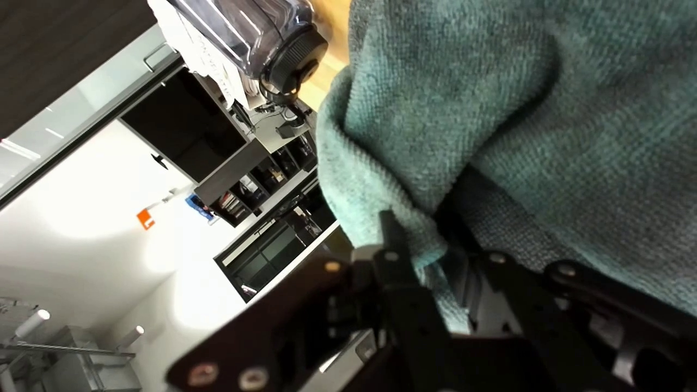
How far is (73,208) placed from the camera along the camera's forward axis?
13.144 feet

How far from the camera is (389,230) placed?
14.7 cm

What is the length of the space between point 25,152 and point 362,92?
12.139 ft

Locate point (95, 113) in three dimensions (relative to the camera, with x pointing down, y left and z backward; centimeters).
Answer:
(-67.6, 207.5, -326.9)

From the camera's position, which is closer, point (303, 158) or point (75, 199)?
point (75, 199)

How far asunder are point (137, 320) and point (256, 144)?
2.983m

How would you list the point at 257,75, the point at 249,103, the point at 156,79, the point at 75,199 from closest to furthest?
the point at 257,75
the point at 249,103
the point at 156,79
the point at 75,199

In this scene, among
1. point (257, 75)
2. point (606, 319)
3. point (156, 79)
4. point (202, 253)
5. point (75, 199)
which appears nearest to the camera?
point (606, 319)

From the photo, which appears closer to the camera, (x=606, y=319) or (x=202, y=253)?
(x=606, y=319)

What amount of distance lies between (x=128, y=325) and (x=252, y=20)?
20.496 ft

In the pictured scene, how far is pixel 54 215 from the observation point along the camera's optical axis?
12.799 feet

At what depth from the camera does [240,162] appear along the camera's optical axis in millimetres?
5072

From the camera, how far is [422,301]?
0.097 meters

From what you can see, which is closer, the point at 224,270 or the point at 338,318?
the point at 338,318

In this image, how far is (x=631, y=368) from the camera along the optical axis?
10.1 cm

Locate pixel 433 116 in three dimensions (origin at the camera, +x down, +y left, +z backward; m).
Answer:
(-0.029, -0.031, -0.145)

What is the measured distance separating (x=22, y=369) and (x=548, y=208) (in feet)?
19.341

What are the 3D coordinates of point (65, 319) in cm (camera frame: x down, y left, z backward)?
(152.2, 347.7, -490.9)

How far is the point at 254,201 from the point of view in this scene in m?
5.700

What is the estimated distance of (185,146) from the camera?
441.4 centimetres

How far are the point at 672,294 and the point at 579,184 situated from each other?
4.8 centimetres

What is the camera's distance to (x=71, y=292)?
467.5cm

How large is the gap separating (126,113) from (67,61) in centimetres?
282.0
